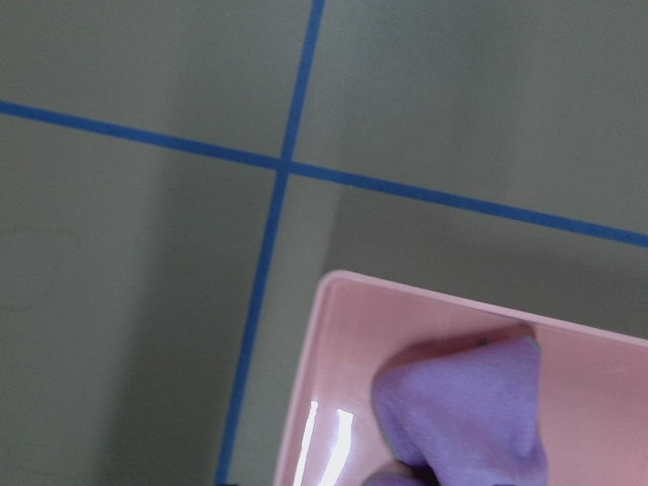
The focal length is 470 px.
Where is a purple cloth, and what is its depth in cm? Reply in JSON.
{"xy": [458, 414], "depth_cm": 33.7}
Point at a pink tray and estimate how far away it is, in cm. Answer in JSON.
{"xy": [372, 324], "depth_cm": 37.9}
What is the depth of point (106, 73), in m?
0.392
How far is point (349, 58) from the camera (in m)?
0.390
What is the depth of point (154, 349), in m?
0.386
